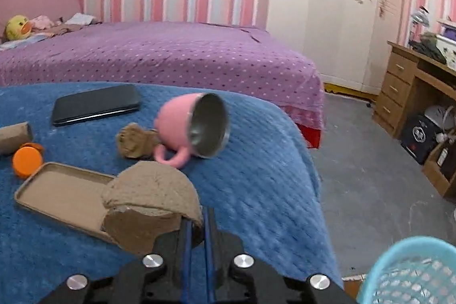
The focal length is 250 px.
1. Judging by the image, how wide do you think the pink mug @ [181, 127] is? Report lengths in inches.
4
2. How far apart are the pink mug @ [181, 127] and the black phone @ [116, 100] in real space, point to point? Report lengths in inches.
7
